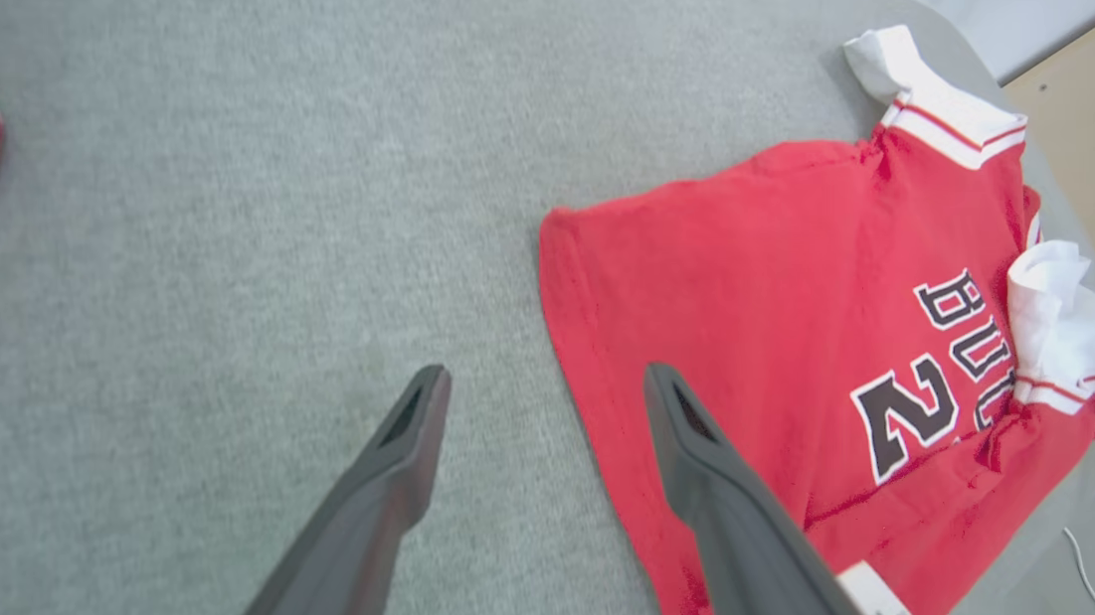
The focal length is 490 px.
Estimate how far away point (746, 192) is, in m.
0.195
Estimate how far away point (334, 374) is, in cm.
13.2
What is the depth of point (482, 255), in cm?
15.9
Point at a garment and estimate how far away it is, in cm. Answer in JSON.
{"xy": [895, 347], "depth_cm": 22.5}
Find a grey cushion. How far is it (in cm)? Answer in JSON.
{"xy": [307, 131], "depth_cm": 15.3}
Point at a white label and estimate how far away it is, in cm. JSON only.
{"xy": [868, 583], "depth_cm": 16.0}
